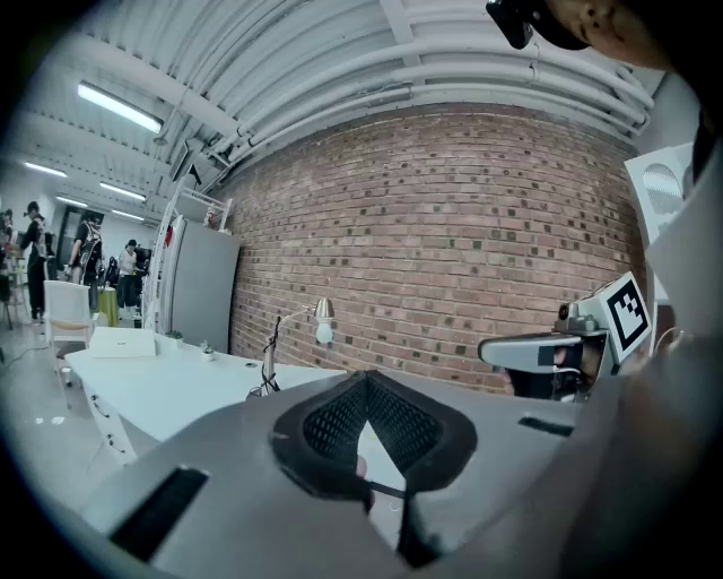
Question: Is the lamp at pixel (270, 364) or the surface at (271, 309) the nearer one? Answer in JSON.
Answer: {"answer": "lamp at pixel (270, 364)"}

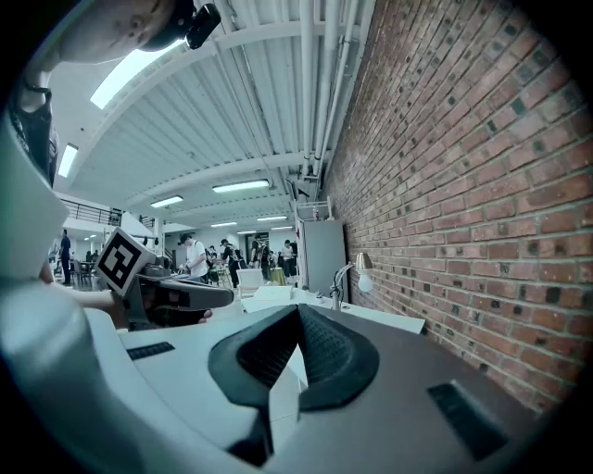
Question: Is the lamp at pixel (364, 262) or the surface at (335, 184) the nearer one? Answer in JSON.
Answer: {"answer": "lamp at pixel (364, 262)"}

